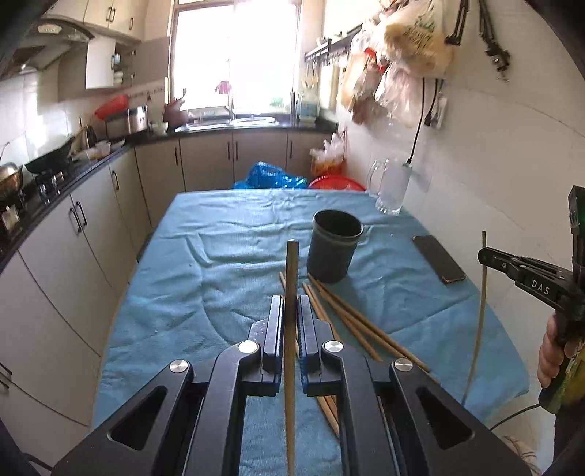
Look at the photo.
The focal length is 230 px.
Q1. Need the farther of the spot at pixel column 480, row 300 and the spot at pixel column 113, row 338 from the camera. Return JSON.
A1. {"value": "spot at pixel column 480, row 300"}

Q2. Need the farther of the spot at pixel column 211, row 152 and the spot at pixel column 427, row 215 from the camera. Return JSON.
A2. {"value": "spot at pixel column 211, row 152"}

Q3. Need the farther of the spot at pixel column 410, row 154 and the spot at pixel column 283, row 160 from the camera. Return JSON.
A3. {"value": "spot at pixel column 283, row 160"}

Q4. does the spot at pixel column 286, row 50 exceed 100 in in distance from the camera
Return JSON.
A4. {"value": false}

